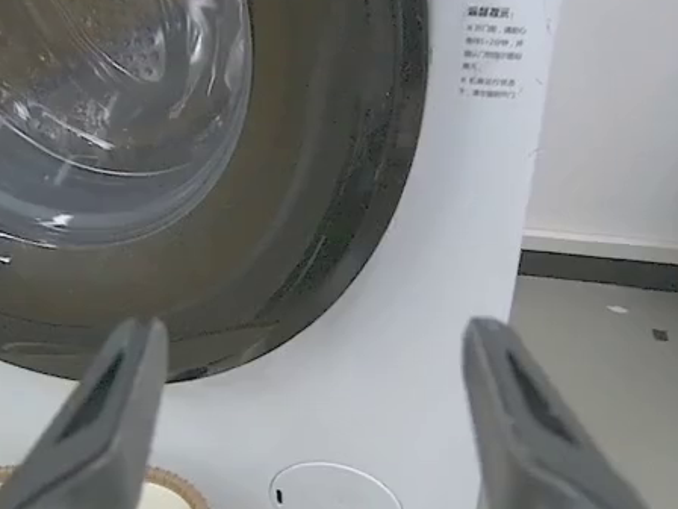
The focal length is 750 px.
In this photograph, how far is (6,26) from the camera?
482 mm

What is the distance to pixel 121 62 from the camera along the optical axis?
479 mm

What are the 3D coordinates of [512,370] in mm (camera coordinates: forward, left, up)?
(96, -22, -15)

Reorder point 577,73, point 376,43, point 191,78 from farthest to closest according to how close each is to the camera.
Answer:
point 577,73 > point 191,78 > point 376,43

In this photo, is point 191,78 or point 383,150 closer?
point 383,150

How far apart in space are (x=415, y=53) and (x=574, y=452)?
29.4 centimetres

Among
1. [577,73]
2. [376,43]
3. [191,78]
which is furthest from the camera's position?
[577,73]

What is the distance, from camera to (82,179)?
527mm

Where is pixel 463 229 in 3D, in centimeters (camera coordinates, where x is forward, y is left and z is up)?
(44.4, -7.3, 1.5)

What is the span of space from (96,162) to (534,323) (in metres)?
0.634

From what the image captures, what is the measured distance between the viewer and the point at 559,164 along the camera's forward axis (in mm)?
958

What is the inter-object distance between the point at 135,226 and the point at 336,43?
0.690 ft

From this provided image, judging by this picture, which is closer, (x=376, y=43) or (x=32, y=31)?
(x=376, y=43)

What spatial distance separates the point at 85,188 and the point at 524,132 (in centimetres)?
30.6

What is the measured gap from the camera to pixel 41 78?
49.7 centimetres

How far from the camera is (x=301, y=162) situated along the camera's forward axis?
1.341 ft

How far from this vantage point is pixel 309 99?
0.389 metres

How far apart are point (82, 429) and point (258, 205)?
352mm

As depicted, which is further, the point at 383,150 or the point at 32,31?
the point at 32,31

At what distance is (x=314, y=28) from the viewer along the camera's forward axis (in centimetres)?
37.1

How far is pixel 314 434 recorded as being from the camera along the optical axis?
0.565 metres

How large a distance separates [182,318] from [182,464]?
196 mm

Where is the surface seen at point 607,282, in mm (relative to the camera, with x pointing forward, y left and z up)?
(1032, -365, -39)
